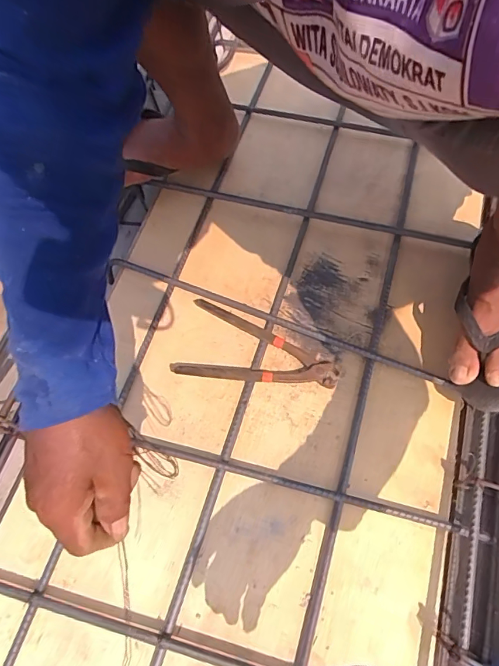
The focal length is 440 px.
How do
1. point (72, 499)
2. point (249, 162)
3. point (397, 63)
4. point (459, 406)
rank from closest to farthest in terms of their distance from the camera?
1. point (397, 63)
2. point (72, 499)
3. point (459, 406)
4. point (249, 162)

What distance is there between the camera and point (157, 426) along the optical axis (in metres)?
0.57

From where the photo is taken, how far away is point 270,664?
43.4 centimetres

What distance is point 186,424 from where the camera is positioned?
571 mm

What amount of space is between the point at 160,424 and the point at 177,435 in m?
0.03

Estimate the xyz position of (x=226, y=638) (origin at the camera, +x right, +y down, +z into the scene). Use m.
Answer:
(-0.024, 0.331, 0.452)

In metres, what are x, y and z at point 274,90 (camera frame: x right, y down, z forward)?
(0.050, -0.445, 0.844)

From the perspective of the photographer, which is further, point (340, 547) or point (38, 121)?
point (340, 547)

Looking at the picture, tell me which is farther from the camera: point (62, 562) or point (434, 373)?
point (434, 373)

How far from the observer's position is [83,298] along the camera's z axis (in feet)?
1.09

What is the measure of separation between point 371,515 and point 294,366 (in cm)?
21.5

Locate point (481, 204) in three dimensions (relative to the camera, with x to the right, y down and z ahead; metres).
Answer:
(0.368, -0.200, 0.681)

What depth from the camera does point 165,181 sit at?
0.70 m

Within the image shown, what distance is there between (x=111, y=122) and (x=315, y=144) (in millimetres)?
515

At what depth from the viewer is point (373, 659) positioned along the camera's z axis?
1.409 feet

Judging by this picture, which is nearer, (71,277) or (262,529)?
(71,277)

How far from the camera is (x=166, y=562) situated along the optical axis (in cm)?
49.6

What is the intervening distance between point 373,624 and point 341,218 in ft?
1.82

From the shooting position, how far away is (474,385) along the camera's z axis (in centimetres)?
50.6

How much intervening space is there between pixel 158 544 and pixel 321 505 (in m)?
0.20

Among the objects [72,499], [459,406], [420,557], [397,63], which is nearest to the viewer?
[397,63]

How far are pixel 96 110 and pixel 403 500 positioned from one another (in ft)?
1.62

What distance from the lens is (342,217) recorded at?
69.5 cm
